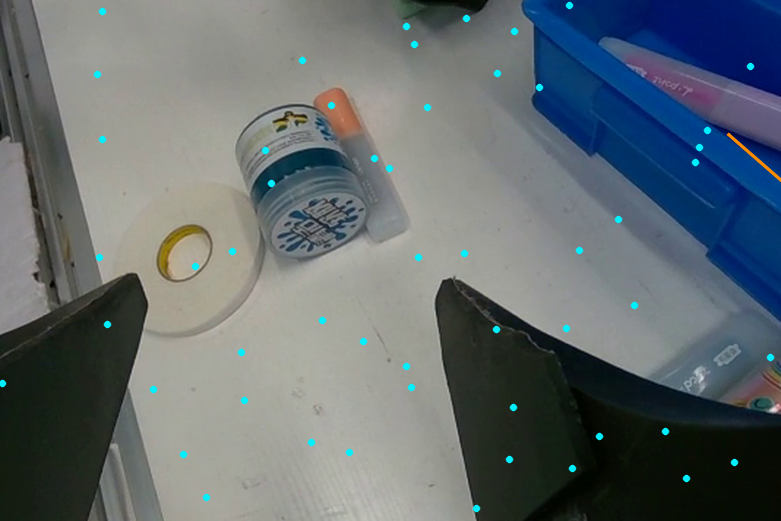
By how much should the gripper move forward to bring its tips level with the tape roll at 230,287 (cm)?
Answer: 11.9
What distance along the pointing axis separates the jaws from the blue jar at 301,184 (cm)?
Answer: 13.5
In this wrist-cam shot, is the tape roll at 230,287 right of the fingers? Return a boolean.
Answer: False
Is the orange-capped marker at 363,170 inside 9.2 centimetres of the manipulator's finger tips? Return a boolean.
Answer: False
